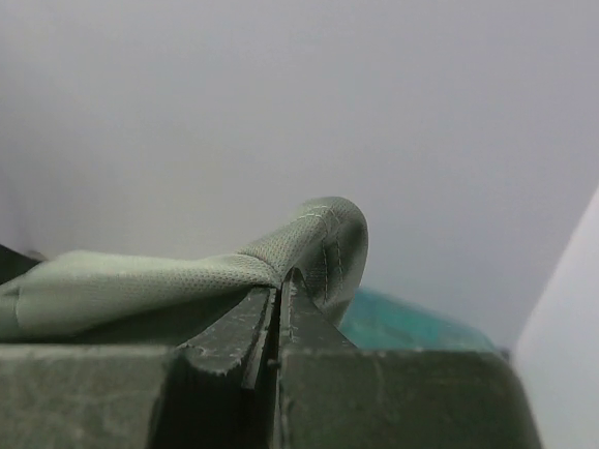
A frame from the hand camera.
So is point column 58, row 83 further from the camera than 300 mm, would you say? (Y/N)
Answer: Y
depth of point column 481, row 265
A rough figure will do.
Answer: 738 mm
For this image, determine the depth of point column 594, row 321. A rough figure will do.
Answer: 560 mm
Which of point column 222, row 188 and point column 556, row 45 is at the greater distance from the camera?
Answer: Point column 222, row 188
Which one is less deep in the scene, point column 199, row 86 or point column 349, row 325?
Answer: Point column 199, row 86
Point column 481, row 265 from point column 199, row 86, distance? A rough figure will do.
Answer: 587 mm
